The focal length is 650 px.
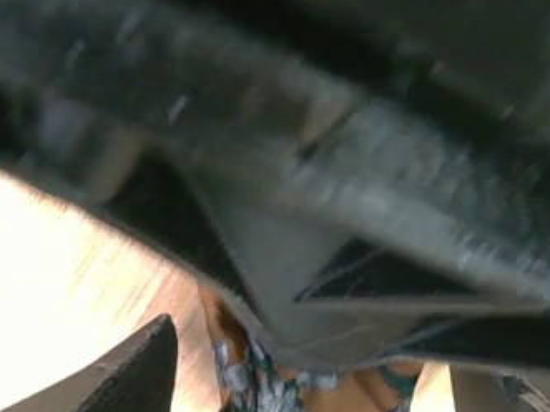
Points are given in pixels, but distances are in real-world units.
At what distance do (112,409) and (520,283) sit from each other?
0.243 feet

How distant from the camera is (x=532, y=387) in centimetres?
9.5

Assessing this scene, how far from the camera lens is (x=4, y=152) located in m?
0.051

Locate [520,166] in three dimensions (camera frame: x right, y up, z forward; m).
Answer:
(0.018, 0.003, 0.047)

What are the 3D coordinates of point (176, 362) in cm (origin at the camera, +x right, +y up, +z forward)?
(-2.2, -3.6, 14.9)

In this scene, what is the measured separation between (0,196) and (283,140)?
130 mm

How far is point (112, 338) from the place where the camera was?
15.7 cm

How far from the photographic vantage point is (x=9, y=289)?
0.158 m

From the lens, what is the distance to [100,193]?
58mm

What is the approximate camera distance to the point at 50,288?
0.157m

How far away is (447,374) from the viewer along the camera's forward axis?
0.488 ft

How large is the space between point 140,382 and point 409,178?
0.088 m

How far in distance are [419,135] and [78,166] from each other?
0.027 meters

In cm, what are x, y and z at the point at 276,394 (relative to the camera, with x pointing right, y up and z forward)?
(0.0, -4.0, 13.7)

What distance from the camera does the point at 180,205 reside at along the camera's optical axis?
2.61 inches

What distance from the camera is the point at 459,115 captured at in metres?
0.043
